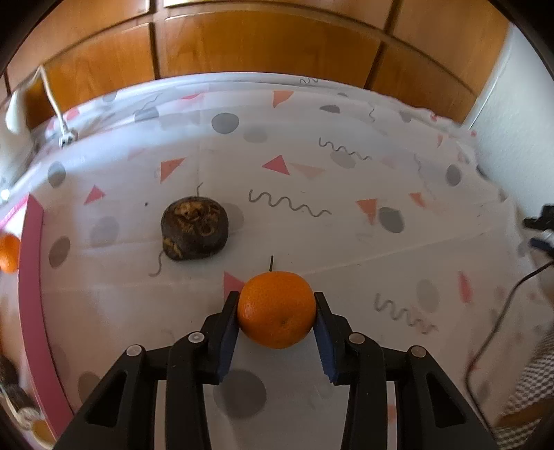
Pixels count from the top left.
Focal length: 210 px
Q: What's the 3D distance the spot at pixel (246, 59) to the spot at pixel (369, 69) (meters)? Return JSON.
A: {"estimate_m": 0.234}
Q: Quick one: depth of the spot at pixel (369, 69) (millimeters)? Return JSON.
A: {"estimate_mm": 281}
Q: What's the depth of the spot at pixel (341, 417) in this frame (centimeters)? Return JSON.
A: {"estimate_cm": 9.4}
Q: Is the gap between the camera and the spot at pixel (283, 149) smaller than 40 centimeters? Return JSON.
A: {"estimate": true}
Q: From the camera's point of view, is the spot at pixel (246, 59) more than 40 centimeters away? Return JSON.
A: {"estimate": false}
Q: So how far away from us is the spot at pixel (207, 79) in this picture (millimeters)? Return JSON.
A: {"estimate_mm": 251}
